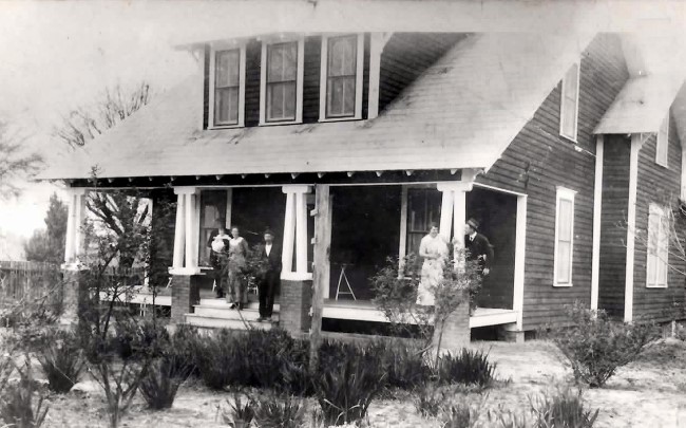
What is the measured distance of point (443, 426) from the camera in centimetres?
697

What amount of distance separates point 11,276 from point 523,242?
1097cm

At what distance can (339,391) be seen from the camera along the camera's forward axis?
7.25 metres

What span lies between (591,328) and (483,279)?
18.6 ft

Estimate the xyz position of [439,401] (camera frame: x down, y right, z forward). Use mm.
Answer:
(1940, 1003, 7863)

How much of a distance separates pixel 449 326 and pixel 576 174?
6.29 metres

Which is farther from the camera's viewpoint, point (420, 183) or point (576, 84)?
point (576, 84)

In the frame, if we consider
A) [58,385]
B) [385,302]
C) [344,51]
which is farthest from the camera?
[344,51]

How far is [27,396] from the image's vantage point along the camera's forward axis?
6633 millimetres

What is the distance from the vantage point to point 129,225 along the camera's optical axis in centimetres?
1086

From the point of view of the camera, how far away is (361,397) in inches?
289

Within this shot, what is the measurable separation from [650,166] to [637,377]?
9.40 metres

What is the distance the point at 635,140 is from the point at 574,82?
7.28 feet

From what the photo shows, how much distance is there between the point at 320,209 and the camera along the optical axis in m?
8.80

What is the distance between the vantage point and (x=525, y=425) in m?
6.39

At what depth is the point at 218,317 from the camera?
602 inches

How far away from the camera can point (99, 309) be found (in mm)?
11258

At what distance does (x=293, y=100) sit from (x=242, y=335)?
22.5ft

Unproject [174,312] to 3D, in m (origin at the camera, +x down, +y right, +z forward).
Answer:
(2.06, -3.54, 15.93)

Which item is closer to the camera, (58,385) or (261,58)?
(58,385)

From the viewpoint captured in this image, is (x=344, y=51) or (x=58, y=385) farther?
(x=344, y=51)

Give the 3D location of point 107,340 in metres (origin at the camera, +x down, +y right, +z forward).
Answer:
(1.85, -3.44, 11.05)

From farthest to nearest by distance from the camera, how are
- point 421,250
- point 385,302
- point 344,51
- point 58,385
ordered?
point 344,51 > point 421,250 > point 385,302 > point 58,385
